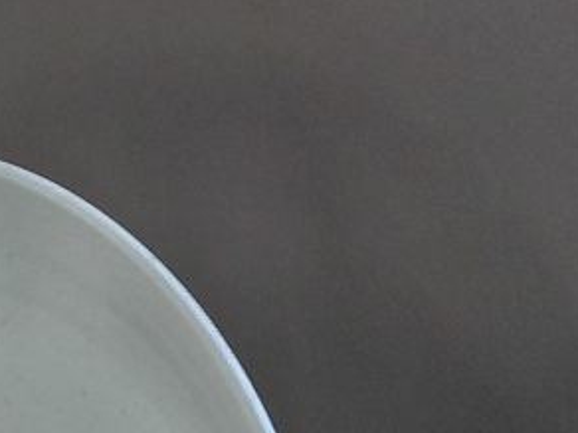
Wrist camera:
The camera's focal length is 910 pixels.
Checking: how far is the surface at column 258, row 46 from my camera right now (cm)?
Depth: 23.2 cm.
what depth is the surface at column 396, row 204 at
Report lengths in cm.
21.3 cm, roughly.
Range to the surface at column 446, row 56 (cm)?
Somewhere near 21.8 cm.
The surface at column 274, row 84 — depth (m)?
About 0.228 m from the camera.
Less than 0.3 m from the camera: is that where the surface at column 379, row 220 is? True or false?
true
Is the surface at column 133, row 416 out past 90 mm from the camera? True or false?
true
